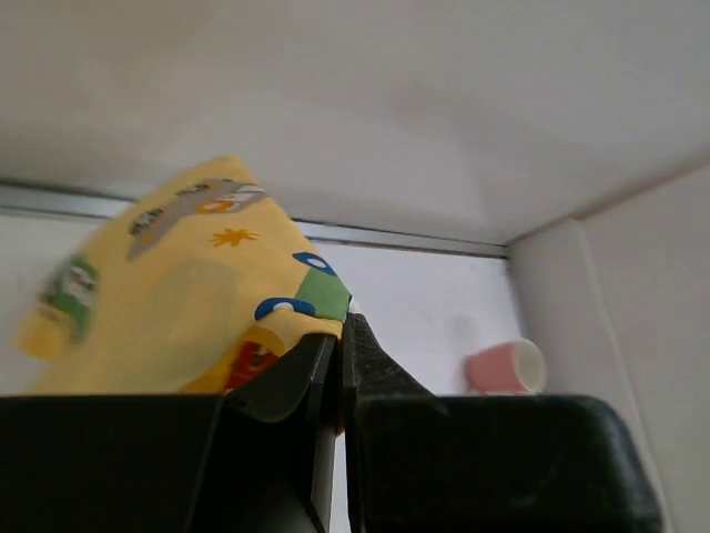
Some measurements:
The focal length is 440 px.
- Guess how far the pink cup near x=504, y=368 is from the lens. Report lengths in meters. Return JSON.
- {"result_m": 0.667}
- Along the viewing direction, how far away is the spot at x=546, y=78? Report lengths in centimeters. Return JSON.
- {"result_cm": 39.1}
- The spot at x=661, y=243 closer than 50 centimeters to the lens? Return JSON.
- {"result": false}
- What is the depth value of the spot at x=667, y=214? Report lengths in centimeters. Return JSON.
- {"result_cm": 73.2}
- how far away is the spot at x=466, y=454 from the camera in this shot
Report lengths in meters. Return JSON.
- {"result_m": 0.031}
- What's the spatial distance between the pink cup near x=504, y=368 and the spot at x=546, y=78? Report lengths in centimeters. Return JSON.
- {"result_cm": 42.9}
